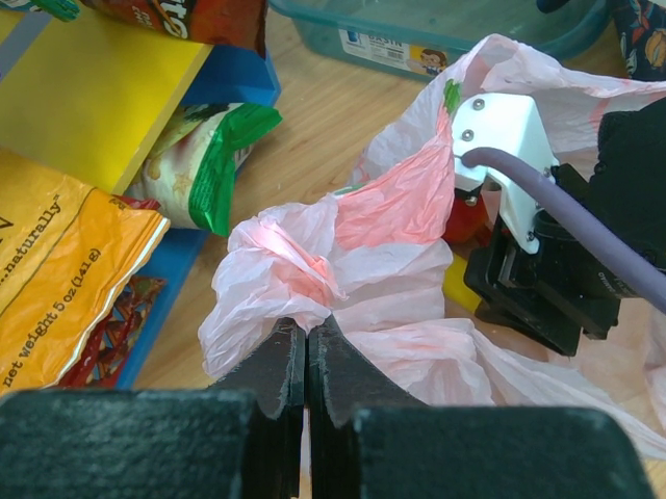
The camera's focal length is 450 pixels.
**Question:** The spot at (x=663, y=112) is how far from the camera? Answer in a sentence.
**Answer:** From the viewpoint of this photo, the spot at (x=663, y=112) is 5.9 in away.

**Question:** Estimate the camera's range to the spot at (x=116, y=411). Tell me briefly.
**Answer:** The scene depth at the spot at (x=116, y=411) is 1.3 in.

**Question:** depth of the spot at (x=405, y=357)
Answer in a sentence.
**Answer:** The spot at (x=405, y=357) has a depth from the camera of 5.5 in.

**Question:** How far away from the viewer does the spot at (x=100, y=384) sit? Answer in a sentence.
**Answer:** Seen from the camera, the spot at (x=100, y=384) lies at a depth of 14.4 in.

